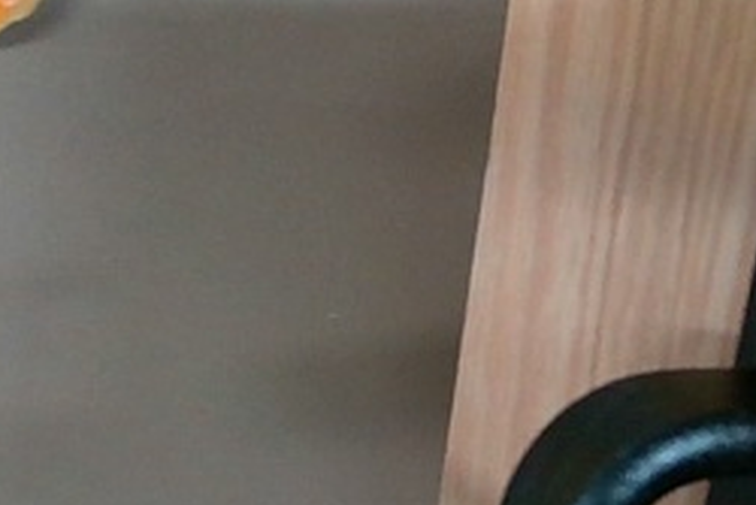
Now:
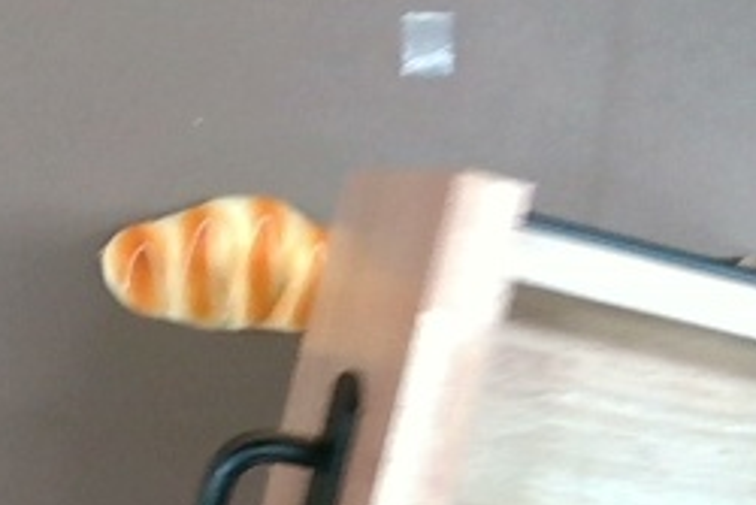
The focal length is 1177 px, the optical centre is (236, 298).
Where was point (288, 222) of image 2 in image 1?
out of view
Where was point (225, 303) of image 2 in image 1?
out of view
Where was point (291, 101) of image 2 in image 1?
out of view
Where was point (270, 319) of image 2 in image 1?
out of view
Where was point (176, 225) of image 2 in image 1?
out of view
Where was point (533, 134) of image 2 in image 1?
out of view
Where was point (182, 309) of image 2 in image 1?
out of view
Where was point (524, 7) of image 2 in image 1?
out of view
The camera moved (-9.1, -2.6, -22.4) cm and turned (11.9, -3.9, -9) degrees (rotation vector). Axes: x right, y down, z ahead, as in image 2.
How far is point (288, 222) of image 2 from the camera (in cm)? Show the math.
Match in image 1: out of view, so can't triangulate
Depth by eye ≈ 54.1 cm
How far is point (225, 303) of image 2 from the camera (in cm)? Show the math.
Match in image 1: out of view, so can't triangulate
Depth by eye ≈ 53.9 cm
